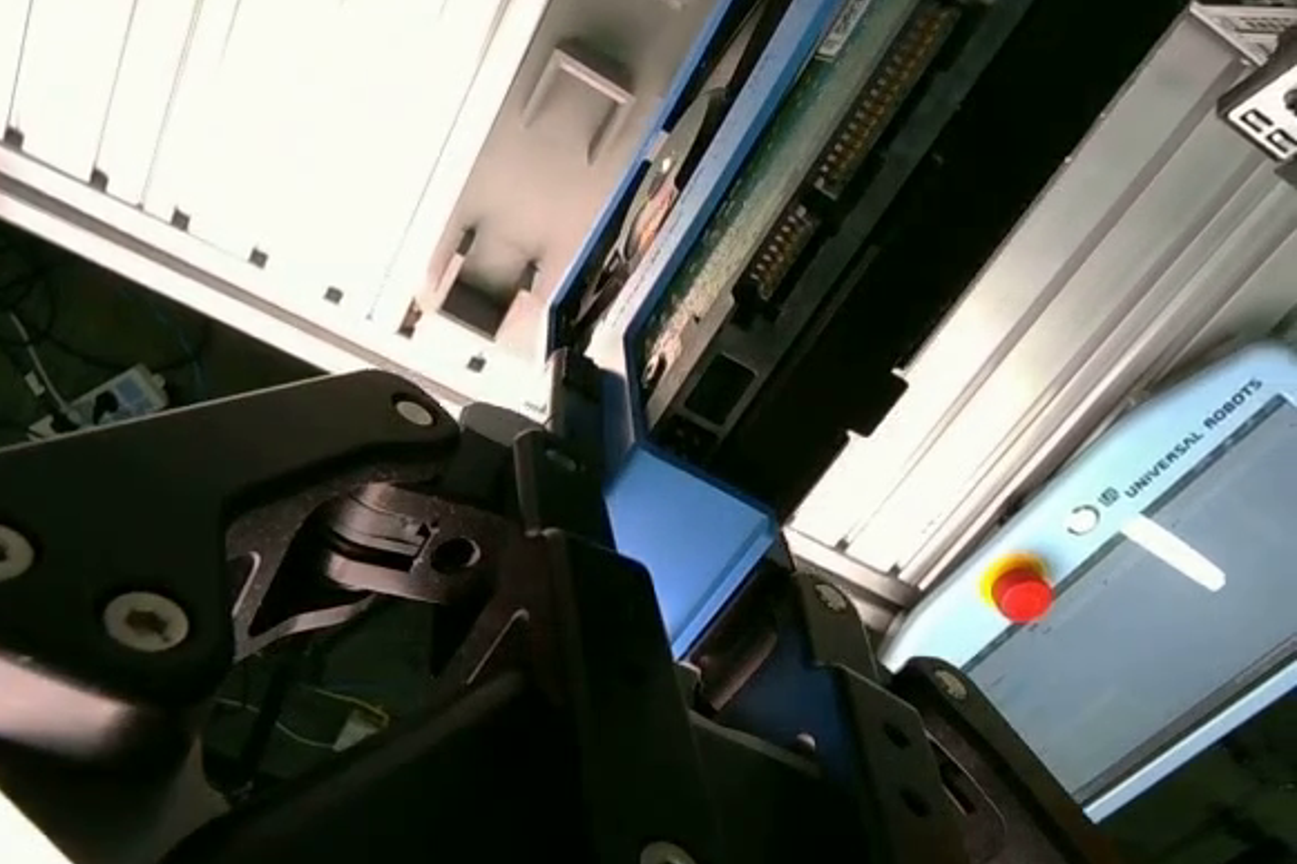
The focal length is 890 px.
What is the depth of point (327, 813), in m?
0.07
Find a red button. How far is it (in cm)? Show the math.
Position in the image: (1021, 592)
Edges: (992, 594), (1052, 594)
Size in pixels = 1052 - 992 = 60 px
Real size ≈ 3.1 cm
Depth = focal length × real size / size in pixels = 890 × 3.1 / 60 = 46.0 cm
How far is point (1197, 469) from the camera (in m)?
0.46
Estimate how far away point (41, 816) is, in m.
0.06
